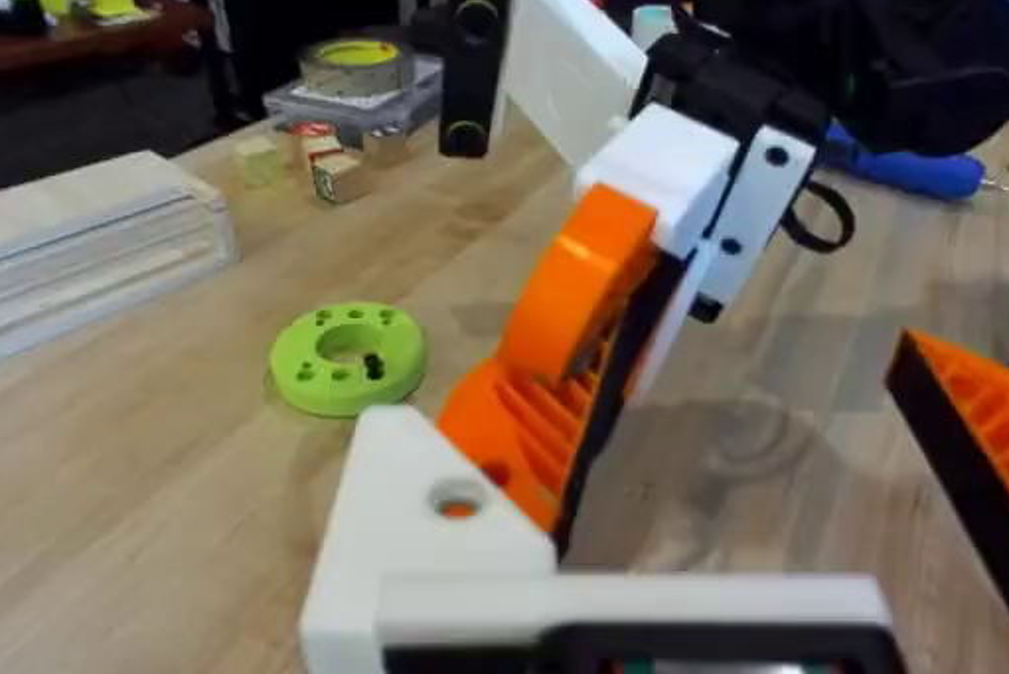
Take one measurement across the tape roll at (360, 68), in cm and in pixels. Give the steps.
Physical span ~ 10.8 cm
Edge pixels: (301, 67), (413, 67)
Span in pixels = 413 - 301 = 112 px
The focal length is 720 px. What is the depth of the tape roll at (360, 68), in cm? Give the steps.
Distance from the camera = focal length * physical span / span in pixels = 720 * 10.8 / 112 = 69.4 cm
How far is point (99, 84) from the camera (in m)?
3.18
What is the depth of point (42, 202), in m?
0.47
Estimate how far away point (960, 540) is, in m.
0.35
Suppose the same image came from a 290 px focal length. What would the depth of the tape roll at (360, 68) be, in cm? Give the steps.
Distance from the camera = focal length * physical span / span in pixels = 290 * 10.8 / 112 = 28.0 cm
